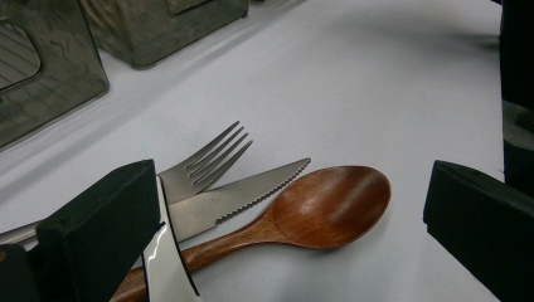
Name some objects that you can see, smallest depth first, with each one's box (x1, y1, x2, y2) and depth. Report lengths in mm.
- silver table knife: [142, 159, 310, 302]; 106 mm
- brown wooden spoon: [181, 166, 390, 273]; 141 mm
- gray transparent plastic bin: [0, 0, 108, 147]; 149 mm
- silver fork: [0, 122, 252, 244]; 152 mm
- gray transparent plastic bin: [82, 0, 248, 69]; 193 mm

